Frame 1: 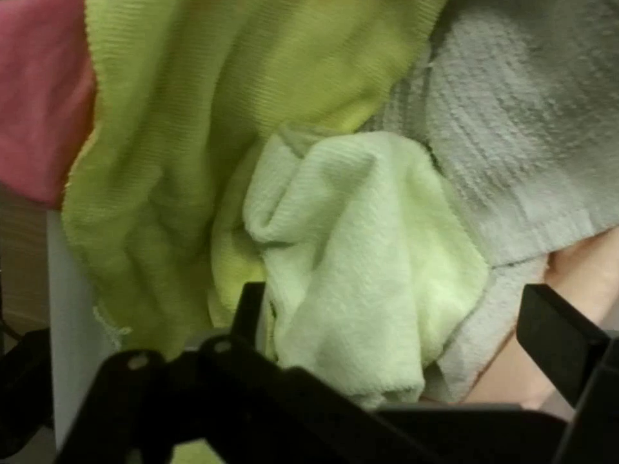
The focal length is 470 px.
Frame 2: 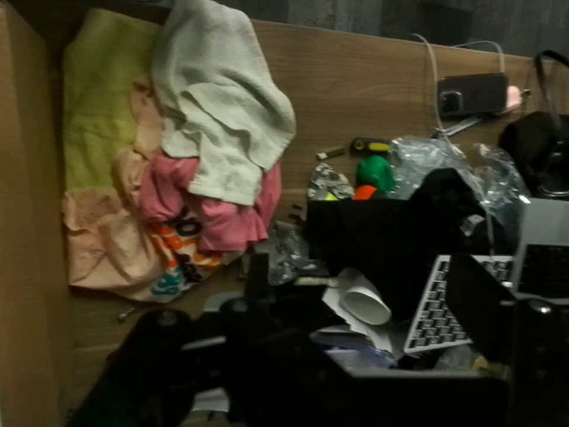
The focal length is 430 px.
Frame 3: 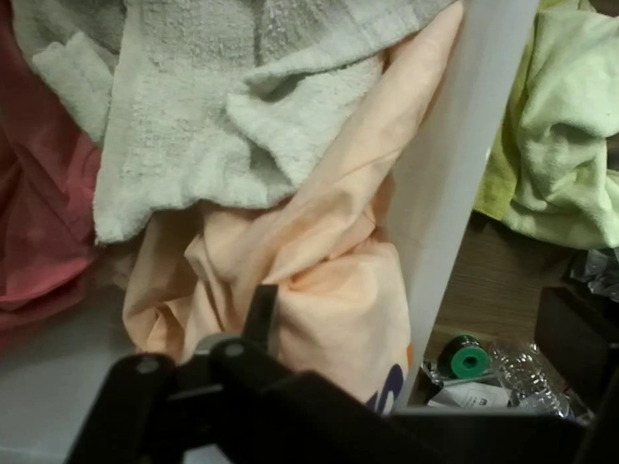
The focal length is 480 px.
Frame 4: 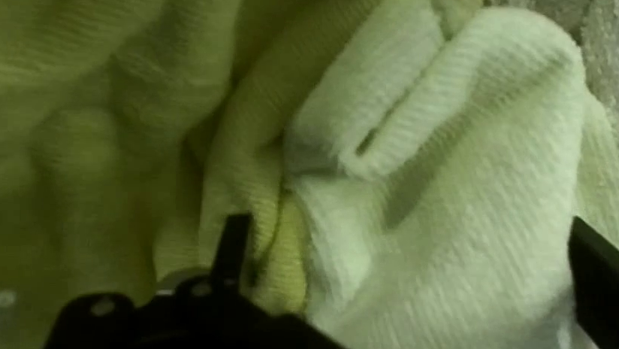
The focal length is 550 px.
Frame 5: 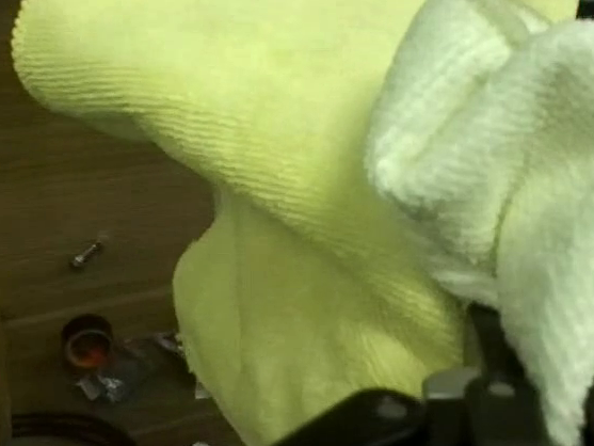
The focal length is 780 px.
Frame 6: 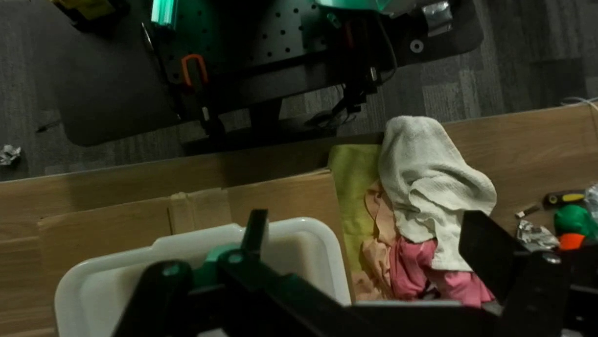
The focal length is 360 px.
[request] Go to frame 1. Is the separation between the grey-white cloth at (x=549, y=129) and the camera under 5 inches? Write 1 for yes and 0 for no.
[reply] 0
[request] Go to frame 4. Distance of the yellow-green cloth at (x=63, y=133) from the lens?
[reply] 5.3 inches.
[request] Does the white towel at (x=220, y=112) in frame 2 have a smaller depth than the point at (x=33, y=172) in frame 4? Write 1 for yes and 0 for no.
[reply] 0
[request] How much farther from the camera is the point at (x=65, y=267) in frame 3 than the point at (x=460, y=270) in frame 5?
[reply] 4.9 inches.
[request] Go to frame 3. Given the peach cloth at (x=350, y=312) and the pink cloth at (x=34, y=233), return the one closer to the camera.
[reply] The peach cloth.
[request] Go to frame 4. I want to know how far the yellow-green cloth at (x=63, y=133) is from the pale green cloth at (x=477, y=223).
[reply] 4.0 inches.
